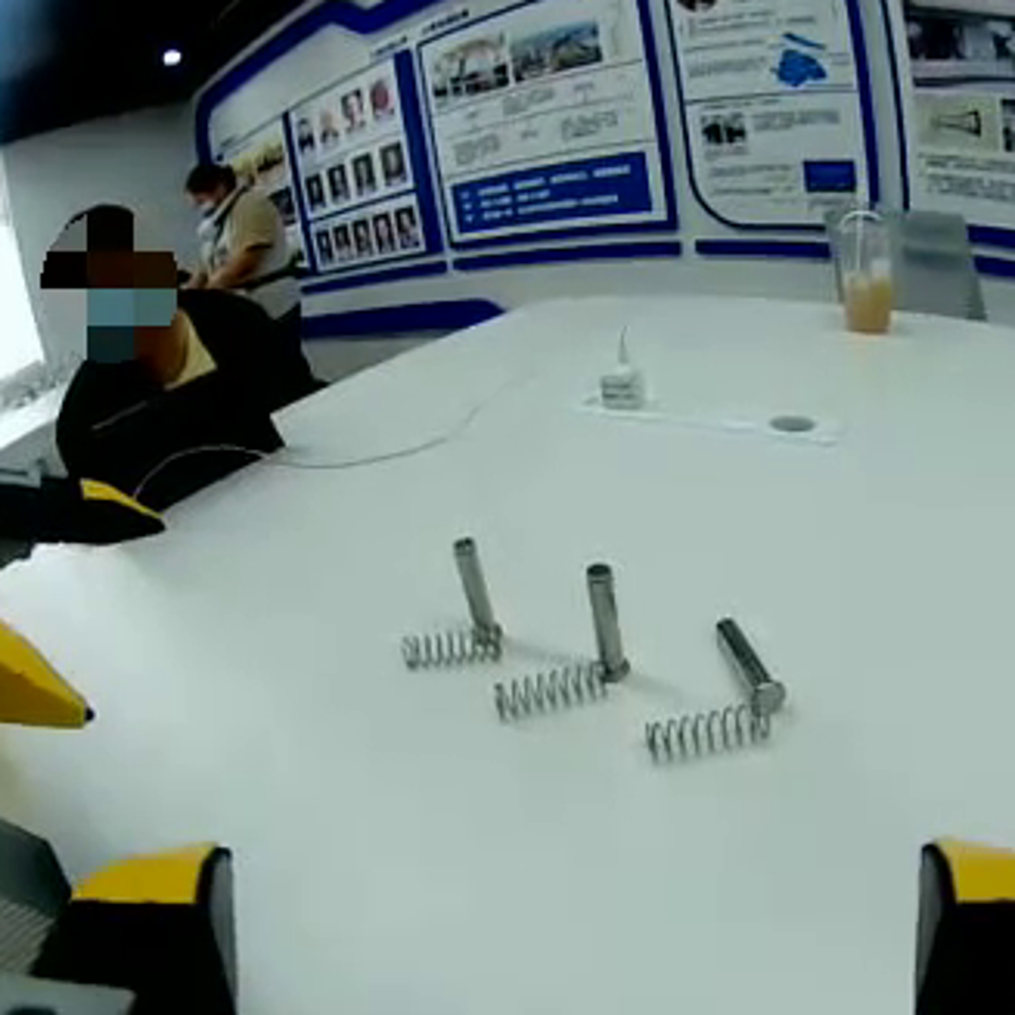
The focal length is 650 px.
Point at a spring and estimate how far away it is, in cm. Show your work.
Location: (563, 687)
Opposite edges: (495, 704), (603, 677)
Apparent span = sqrt((603 - 495)**2 + (704 - 677)**2) = 111 px
Real span ~ 5.3 cm
Distance = focal length * real span / apparent span = 650 * 5.3 / 111 = 31.0 cm
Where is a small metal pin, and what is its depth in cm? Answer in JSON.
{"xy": [765, 693], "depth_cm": 26.4}
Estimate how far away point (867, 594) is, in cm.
33.2
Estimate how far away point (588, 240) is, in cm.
247.0
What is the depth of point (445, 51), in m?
2.25
